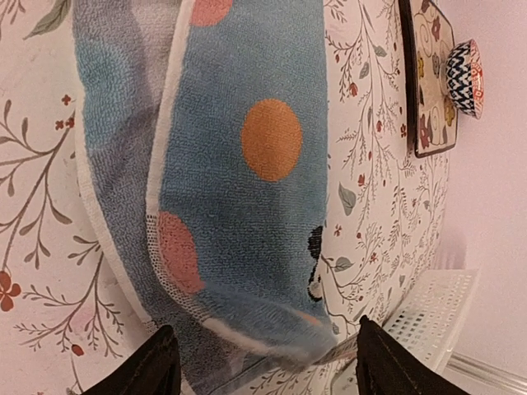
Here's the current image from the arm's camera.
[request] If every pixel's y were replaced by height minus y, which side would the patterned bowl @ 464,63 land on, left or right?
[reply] Right
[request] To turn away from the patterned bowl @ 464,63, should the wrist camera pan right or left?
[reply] Left
